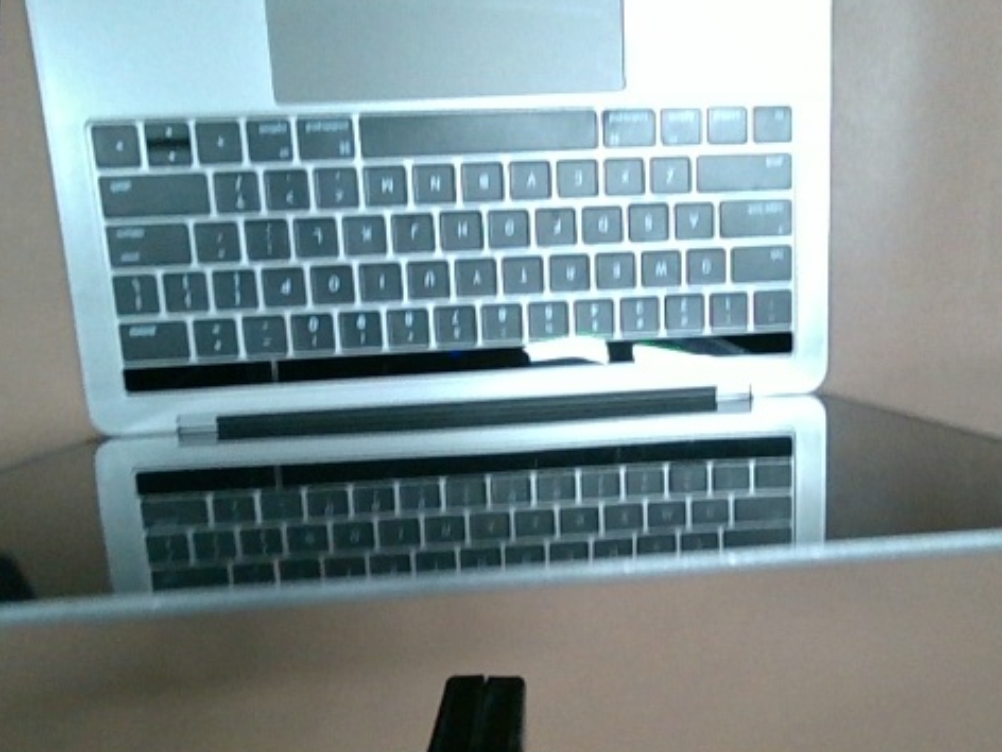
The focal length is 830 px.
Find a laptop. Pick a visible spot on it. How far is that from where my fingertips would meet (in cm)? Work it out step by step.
Where the fingertips would meet: pixel (485, 726), depth ≈ 16.4 cm
Laptop: pixel (410, 162), depth ≈ 32.0 cm
Ahead = object depth - fingertip depth = 32.0 - 16.4 = 15.6 cm
Right of the fingertips ≈ -3.9 cm
Down from the fingertips ≈ -16.0 cm
Distance = √(ahead² + right² + down²) = √(15.6² + (-3.9)² + (-16.0)²) = 22.7 cm
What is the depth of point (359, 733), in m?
0.36
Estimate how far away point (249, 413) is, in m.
0.33
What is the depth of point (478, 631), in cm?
36.0
